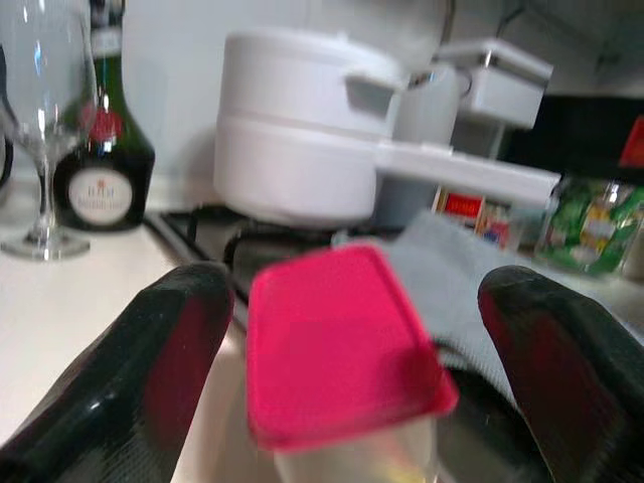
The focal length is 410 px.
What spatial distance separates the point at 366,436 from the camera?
11.2 centimetres

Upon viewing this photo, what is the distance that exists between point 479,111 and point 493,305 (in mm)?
719

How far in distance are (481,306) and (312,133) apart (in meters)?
0.30

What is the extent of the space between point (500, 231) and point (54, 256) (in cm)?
52.7

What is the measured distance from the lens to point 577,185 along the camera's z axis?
565 millimetres

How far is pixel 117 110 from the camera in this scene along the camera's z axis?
404mm

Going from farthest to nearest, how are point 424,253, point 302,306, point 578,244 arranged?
point 578,244, point 424,253, point 302,306

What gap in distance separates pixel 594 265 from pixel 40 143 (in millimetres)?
653

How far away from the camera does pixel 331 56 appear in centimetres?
35.7

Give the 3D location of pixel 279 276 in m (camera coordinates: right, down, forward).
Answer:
(-0.021, 0.016, 0.184)

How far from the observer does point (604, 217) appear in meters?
0.54

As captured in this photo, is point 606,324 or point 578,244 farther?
point 578,244

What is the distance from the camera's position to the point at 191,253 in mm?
382

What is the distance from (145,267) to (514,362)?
1.116 feet

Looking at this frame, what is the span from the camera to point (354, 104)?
1.230ft

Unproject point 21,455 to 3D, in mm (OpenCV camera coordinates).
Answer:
(-37, 26, 49)

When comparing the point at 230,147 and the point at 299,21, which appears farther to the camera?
the point at 299,21

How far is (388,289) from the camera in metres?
0.16

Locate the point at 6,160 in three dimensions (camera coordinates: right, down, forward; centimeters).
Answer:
(-31.2, -8.0, 39.7)

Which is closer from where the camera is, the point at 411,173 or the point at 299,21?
the point at 411,173

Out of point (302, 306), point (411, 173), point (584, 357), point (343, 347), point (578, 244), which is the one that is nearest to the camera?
point (584, 357)

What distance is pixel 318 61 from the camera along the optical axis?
1.170 feet

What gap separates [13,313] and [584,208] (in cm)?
63.2
